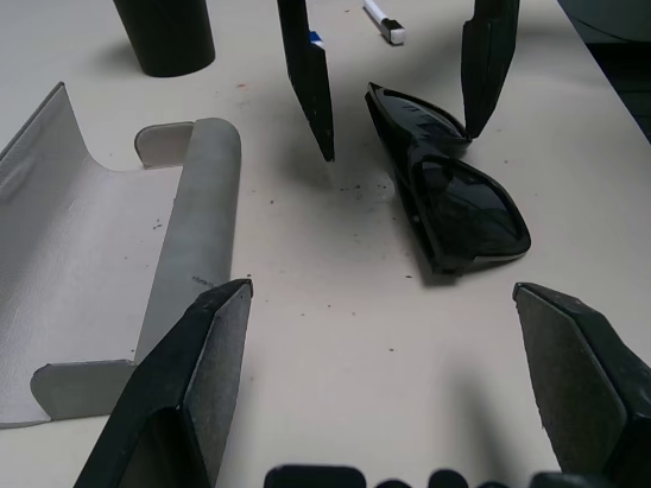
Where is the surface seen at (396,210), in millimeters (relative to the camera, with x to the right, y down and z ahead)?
(34, -16, 225)

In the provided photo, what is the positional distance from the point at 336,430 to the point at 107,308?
10.6cm

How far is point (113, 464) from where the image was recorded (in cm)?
6.4

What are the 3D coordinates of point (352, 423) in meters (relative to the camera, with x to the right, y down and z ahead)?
(0.009, 0.057, 0.148)

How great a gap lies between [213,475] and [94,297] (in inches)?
5.30

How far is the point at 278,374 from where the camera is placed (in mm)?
164

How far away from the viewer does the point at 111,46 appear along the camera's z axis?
0.434 metres

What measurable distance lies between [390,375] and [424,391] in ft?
0.042

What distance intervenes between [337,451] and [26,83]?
39.4 centimetres

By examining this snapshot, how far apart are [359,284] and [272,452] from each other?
0.075 metres

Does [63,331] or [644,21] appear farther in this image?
[644,21]

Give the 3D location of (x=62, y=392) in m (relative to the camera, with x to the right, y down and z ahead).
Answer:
(-0.084, 0.048, 0.149)

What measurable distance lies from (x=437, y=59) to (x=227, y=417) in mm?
332

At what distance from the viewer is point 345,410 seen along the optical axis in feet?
0.498

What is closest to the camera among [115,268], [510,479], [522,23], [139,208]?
[510,479]

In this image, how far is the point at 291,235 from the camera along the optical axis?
21.8 cm

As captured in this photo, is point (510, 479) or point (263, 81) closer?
point (510, 479)

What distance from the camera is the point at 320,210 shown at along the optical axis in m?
0.230

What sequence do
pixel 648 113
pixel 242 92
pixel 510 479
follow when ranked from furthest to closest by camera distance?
1. pixel 648 113
2. pixel 242 92
3. pixel 510 479

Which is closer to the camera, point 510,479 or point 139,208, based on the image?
point 510,479

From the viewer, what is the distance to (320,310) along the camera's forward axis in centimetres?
18.4

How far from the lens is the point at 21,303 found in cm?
19.0

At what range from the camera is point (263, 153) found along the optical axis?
0.272m
